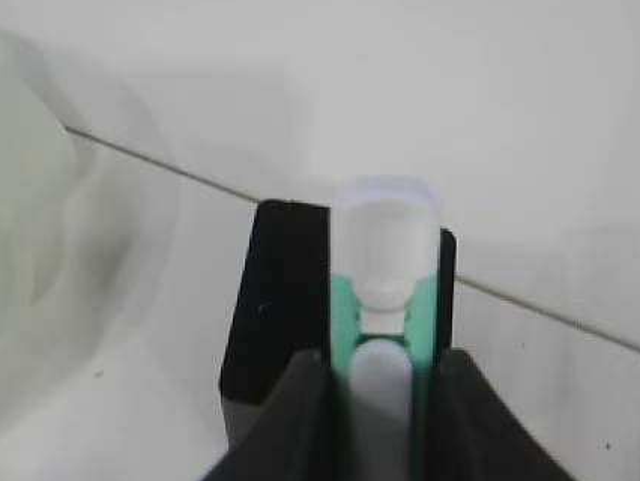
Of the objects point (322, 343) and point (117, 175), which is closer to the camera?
point (322, 343)

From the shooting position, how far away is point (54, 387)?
0.341 metres

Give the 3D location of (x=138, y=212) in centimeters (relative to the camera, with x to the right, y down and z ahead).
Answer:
(-9.1, -1.4, 38.1)

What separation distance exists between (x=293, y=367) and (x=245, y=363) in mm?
141

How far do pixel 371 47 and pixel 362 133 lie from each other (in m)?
0.061

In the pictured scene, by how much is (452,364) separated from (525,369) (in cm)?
26.3

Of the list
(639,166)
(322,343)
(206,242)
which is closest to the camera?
(322,343)

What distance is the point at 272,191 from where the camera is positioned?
392 millimetres

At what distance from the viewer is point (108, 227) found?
37.7 centimetres

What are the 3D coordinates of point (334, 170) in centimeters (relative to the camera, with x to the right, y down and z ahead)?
(0.8, -3.8, 39.9)

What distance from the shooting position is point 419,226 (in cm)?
10.1

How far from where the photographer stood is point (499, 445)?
0.086 meters

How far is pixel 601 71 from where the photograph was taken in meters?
0.438

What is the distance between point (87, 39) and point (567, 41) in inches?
11.22

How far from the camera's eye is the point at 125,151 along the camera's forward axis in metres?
0.399

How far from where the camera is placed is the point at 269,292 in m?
0.260

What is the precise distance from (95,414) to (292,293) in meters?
0.131

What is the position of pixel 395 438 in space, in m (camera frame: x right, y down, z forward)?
(0.011, 0.029, 0.108)

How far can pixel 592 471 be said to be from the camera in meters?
0.335

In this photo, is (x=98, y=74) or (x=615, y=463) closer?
(x=615, y=463)

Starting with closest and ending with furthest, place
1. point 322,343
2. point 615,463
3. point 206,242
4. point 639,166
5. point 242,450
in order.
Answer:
1. point 242,450
2. point 322,343
3. point 615,463
4. point 206,242
5. point 639,166

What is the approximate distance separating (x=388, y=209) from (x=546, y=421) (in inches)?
10.99

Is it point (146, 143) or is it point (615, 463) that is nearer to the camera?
point (615, 463)
